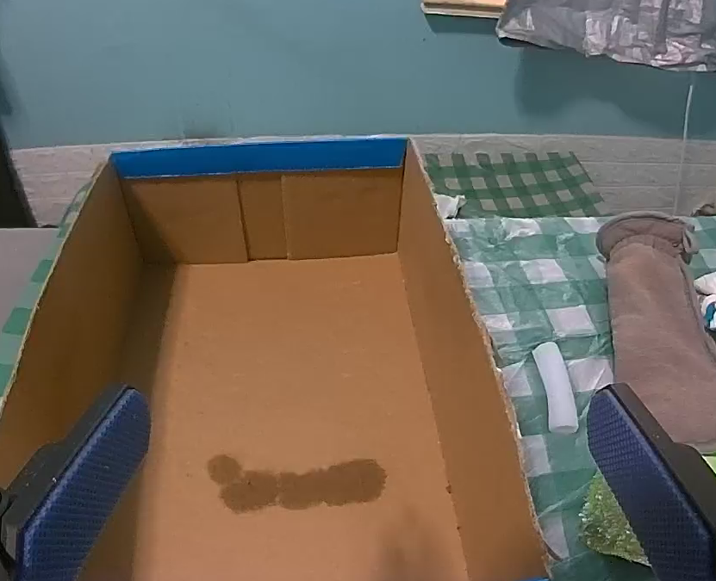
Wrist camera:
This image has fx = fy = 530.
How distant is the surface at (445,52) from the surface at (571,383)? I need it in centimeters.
85.2 cm

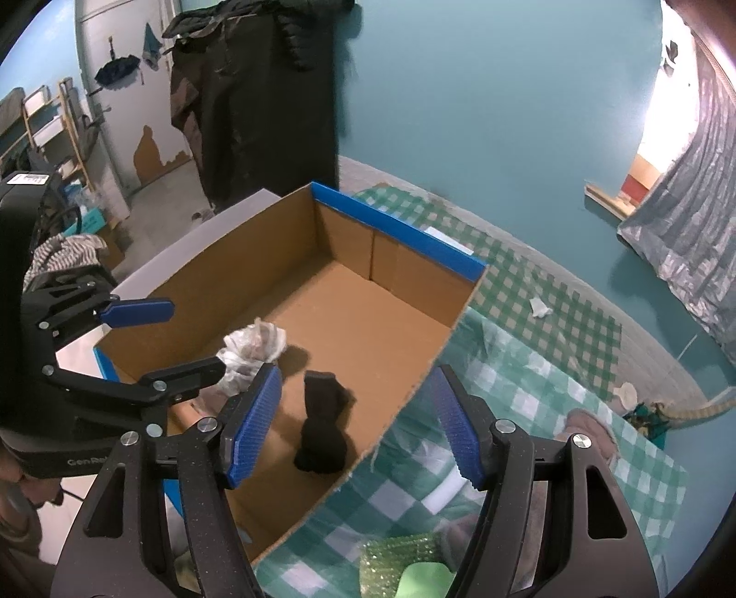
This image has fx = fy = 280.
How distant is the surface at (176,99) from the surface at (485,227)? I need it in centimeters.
155.1 cm

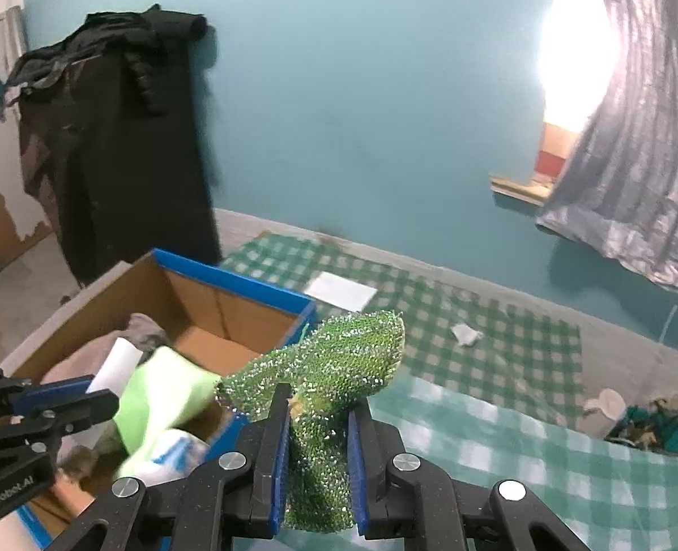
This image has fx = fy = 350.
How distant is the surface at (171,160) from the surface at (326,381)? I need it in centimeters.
121.6 cm

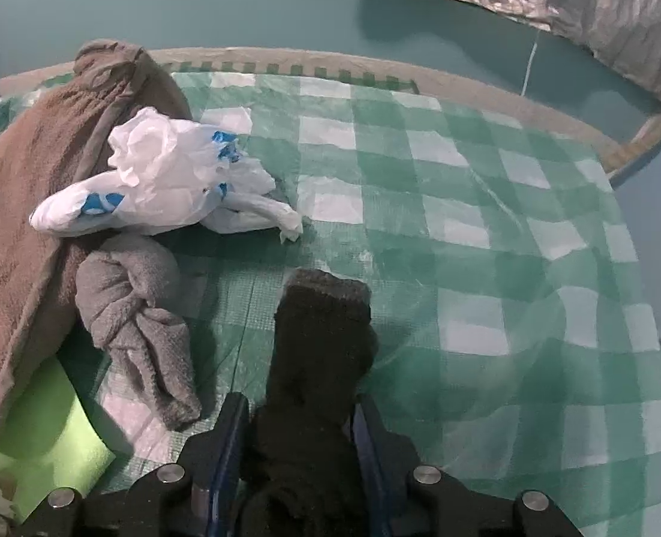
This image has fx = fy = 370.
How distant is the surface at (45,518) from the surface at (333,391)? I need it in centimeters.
8.5 cm

